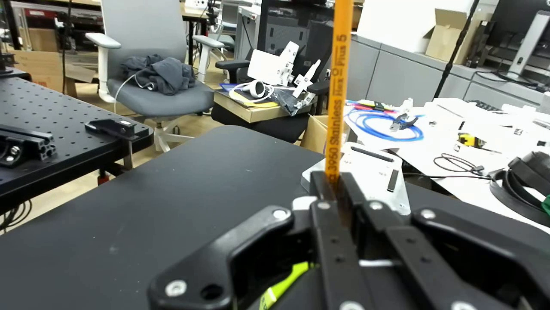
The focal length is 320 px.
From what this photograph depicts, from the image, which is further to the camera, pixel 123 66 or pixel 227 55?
pixel 227 55

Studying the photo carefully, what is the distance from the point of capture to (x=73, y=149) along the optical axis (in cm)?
50.5

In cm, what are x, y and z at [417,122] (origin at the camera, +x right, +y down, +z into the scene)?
(47.0, -11.4, 105.5)

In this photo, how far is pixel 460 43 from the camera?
195.9 centimetres

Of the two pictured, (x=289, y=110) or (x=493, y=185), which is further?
(x=289, y=110)

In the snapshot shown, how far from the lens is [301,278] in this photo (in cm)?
9.1

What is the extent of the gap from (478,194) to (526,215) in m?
0.090

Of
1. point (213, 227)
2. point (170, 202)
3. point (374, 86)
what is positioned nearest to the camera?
point (213, 227)

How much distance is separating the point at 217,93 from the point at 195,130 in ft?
2.504

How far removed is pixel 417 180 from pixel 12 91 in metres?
0.945

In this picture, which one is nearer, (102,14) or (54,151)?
(54,151)

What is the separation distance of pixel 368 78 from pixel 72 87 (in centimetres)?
236.3

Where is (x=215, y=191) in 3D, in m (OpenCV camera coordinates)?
(-0.099, 0.057, 0.516)

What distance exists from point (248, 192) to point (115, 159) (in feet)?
0.813

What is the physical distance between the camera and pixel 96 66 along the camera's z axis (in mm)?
3233

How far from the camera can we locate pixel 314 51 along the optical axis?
240.5cm

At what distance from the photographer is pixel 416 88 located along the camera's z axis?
231.0 cm

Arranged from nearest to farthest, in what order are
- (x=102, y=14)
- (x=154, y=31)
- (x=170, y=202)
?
(x=170, y=202), (x=102, y=14), (x=154, y=31)

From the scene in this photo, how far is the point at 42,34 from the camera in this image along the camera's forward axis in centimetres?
329.2

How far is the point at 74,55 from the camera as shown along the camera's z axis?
354.3 centimetres

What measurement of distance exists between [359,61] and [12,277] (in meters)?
2.914

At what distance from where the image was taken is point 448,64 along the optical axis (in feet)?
6.569

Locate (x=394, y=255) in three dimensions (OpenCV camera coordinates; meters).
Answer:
(0.035, 0.030, 0.095)
